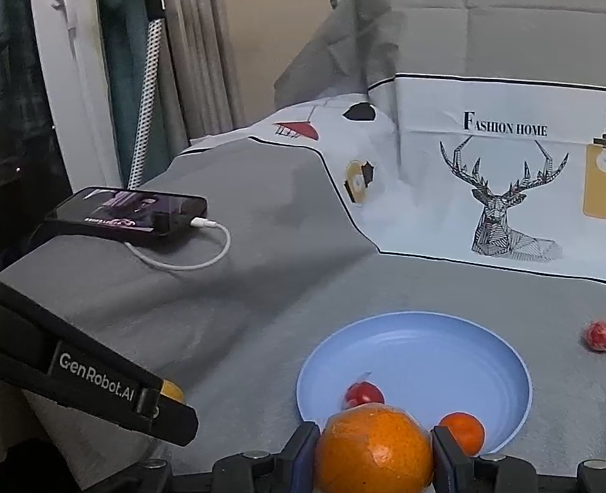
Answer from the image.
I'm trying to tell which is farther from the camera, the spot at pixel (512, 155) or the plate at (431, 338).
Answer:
Farther: the spot at pixel (512, 155)
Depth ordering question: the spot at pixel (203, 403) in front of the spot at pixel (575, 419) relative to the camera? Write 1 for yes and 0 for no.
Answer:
0
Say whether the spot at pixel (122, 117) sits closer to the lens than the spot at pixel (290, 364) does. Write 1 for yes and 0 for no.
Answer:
0
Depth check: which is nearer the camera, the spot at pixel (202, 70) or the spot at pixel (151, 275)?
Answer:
Closer: the spot at pixel (151, 275)
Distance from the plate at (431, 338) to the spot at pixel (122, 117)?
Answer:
Estimated: 85.1 cm.
